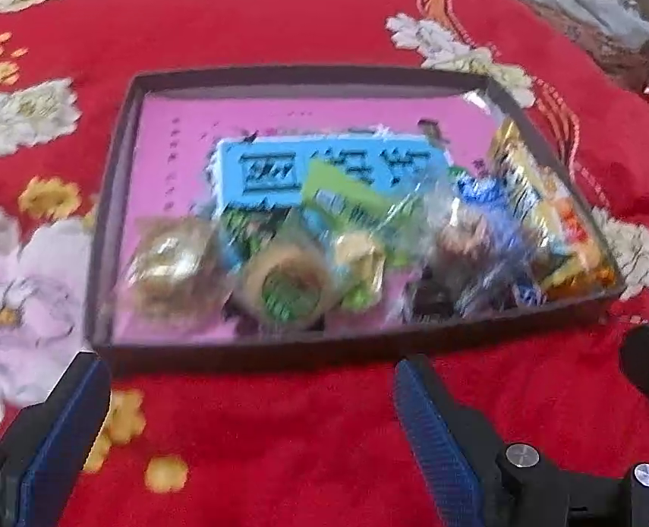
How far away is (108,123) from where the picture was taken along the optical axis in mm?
308

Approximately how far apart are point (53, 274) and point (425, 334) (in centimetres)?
20.3

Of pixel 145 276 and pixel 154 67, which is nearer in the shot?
pixel 145 276

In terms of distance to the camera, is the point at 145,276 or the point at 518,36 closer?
the point at 145,276

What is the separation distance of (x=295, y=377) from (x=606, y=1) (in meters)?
1.490

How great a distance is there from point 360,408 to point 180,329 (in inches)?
3.74

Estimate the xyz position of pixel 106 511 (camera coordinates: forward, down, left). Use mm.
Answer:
(166, 109, 89)

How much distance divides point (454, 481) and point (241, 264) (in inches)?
6.37

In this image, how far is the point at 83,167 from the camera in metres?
0.271

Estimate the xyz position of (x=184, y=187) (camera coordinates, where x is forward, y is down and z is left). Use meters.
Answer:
(0.285, -0.048, 0.088)

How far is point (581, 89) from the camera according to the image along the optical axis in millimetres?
422

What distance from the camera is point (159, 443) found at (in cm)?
18.8

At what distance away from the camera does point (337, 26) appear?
17.82 inches

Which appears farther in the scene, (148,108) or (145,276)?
(148,108)

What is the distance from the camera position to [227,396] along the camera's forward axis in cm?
20.4

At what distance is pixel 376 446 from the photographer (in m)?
0.207

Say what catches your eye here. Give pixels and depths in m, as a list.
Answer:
- green label (284, 284): 0.198 m
- snacks (341, 247): 0.234 m
- tray (341, 345): 0.208 m
- red floral blanket (267, 513): 0.183 m

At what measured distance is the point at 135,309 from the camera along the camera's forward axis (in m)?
0.222
